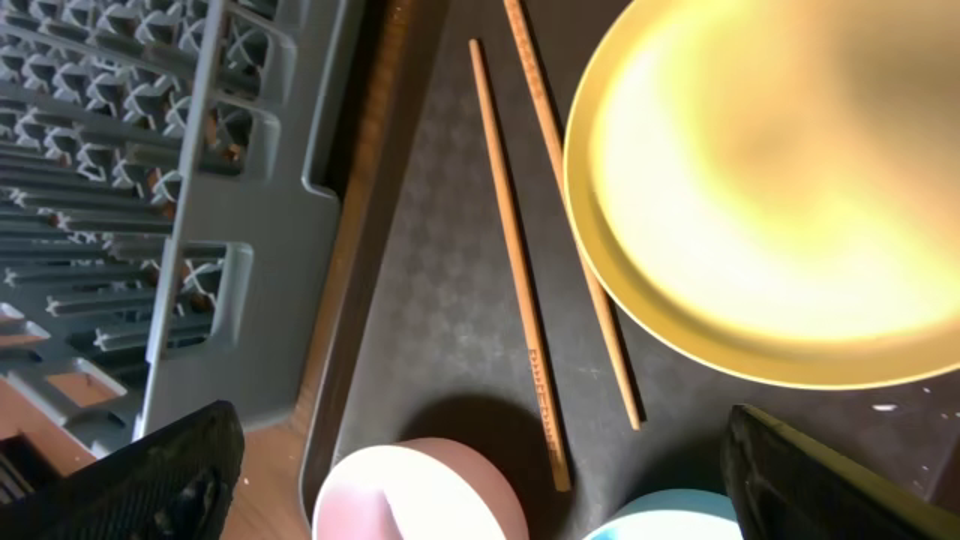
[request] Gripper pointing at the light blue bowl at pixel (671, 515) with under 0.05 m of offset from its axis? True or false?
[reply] False.
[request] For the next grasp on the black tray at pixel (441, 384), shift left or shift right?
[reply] Left.
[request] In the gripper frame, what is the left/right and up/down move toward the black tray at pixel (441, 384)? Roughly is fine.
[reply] Left 0.02 m / down 0.11 m.
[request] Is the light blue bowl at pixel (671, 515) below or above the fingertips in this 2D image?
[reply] Below.
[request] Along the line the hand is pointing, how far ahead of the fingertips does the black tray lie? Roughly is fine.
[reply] 0.15 m.
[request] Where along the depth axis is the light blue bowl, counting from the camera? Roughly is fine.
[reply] 0.19 m.
